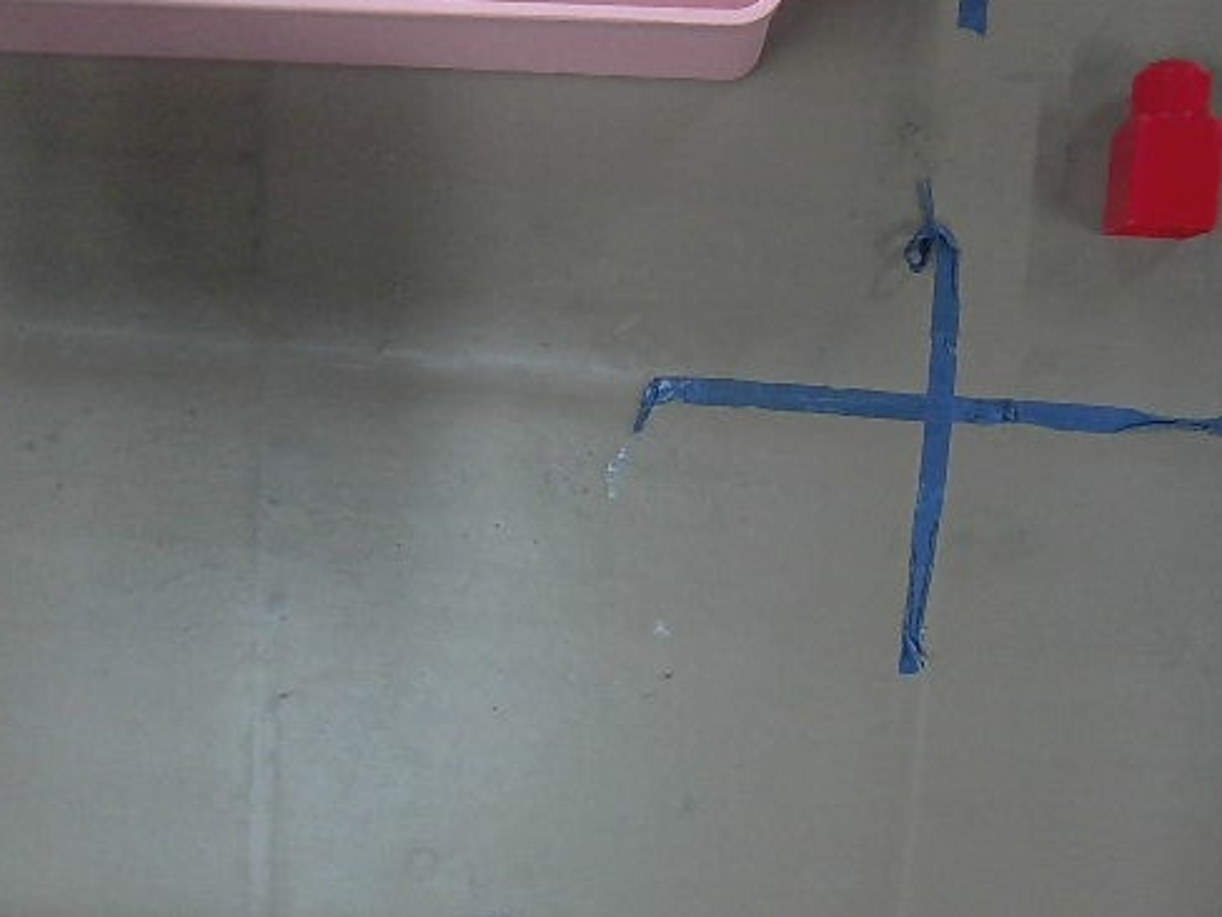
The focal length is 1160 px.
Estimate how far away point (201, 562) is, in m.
0.443
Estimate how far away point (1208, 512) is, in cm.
44.2
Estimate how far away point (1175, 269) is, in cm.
42.9
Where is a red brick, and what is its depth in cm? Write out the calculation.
Pixel: (1165, 151)
Opposite edges: (1161, 237), (1177, 57)
Span in pixels = √((1177 - 1161)² + (237 - 57)²) = 181 px
Physical span ≈ 6.2 cm
Depth = focal length × physical span / span in pixels = 1160 × 6.2 / 181 = 39.7 cm
